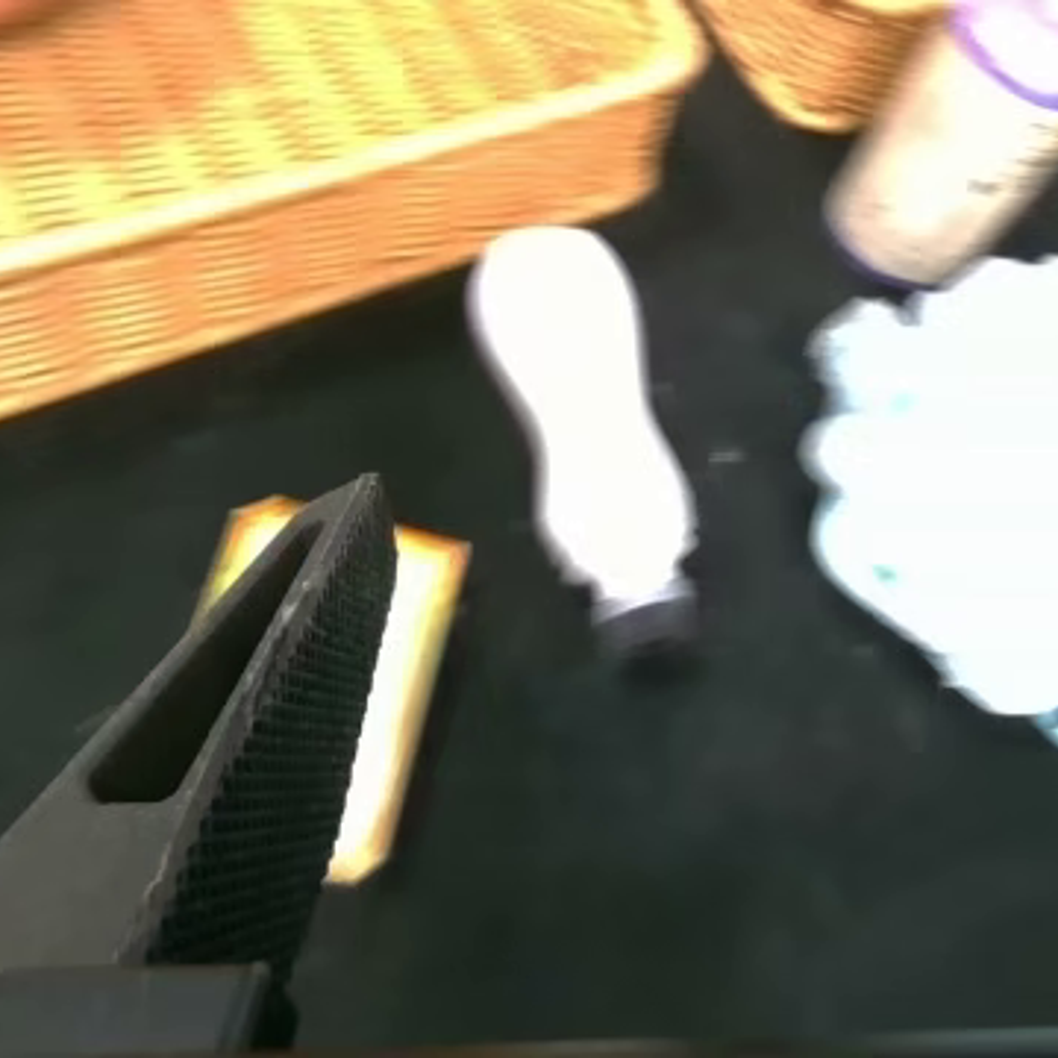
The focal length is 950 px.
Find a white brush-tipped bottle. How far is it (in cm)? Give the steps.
Location: (551, 289)
Opposite edges: (527, 229), (664, 645)
Apparent size = √((664 - 527)² + (645 - 229)²) = 438 px
Physical size ≈ 14.8 cm
Depth = focal length · physical size / apparent size = 950 · 14.8 / 438 = 32.1 cm
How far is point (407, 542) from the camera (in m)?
0.286
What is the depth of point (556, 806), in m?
0.285
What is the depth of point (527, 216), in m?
0.352
